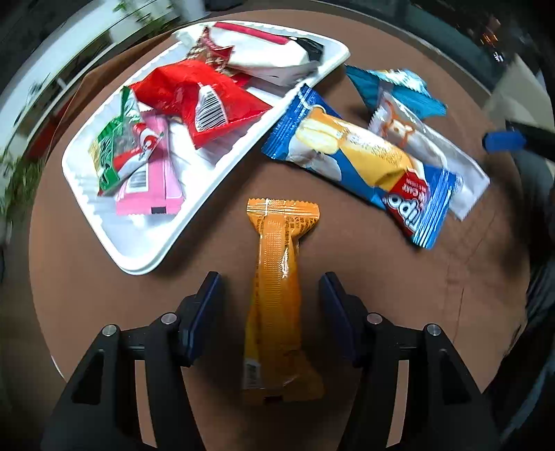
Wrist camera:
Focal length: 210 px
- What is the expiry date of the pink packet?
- Can't tell from the photo
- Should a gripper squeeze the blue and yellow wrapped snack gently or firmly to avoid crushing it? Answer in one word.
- Gently
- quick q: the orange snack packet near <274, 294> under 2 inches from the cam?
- nope
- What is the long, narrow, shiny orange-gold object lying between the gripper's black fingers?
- A wrapped snack bar
